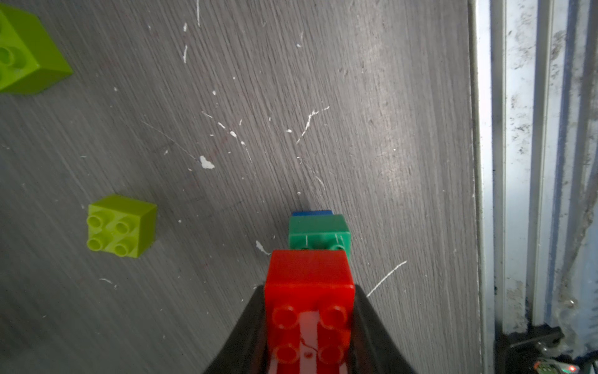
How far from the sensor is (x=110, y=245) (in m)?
0.143

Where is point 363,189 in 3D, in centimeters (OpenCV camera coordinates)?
(4.5, 0.7, 16.0)

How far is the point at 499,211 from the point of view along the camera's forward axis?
17.2 cm

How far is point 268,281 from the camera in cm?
7.7

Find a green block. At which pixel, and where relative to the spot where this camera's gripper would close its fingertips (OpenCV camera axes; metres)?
[318, 231], offset (0.007, -0.024, 0.017)

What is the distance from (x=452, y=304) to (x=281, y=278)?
203 mm

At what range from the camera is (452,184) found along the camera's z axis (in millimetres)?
163

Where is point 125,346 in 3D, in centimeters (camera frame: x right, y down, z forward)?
(-16.5, 14.4, 19.2)

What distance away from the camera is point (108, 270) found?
6.68 inches

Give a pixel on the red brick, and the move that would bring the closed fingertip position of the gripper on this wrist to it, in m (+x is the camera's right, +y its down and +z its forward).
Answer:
[309,275], offset (0.002, -0.016, -0.015)

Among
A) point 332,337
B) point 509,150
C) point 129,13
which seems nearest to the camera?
point 332,337

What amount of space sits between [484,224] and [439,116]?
97mm

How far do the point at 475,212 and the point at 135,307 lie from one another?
0.981 feet

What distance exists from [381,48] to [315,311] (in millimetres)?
145

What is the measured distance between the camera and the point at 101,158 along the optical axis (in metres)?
0.145

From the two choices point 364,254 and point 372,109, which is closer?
point 372,109

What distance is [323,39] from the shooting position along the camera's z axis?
132 millimetres

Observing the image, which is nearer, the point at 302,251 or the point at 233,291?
the point at 302,251

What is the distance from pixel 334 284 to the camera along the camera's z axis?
76 mm
